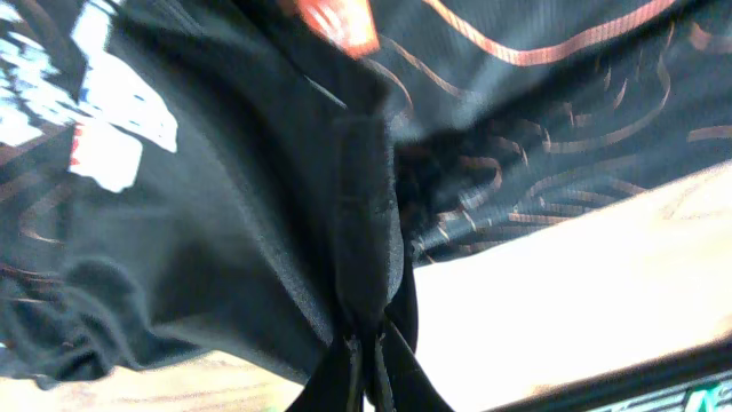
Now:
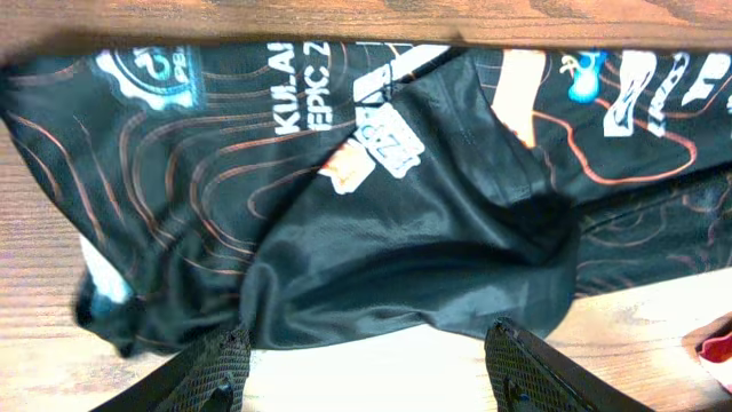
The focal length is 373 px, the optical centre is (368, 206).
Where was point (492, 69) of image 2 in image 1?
out of view
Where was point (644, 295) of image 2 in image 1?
[692, 180]
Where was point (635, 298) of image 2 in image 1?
[676, 187]
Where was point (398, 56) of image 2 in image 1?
out of view
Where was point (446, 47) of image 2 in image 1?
out of view
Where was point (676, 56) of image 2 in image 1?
out of view
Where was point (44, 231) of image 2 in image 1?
out of view
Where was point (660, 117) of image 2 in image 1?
out of view
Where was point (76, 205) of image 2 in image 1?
out of view
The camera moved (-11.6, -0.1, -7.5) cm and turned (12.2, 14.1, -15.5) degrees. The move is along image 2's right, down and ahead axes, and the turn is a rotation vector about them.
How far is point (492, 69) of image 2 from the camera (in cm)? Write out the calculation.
Match in image 1: out of view, so can't triangulate
Estimated depth: about 20.4 cm
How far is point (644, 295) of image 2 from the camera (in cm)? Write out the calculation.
Match in image 1: (692, 180)
Lens distortion: small
Without the rotation = (692, 180) rotated by (-12.2, -14.1, 15.5) degrees = (550, 323)
Shift in x = 550 - 644 = -94 px
Pixels from centre = 550 - 368 = 182 px
Depth = (focal length * move right - pixels from centre * move ahead) / shift = (373 * (-11.6) - 182 * (-7.5)) / (-94) = (-4326.8 - (-1365)) / (-94) = -2961.8 / (-94) = 31.5 cm
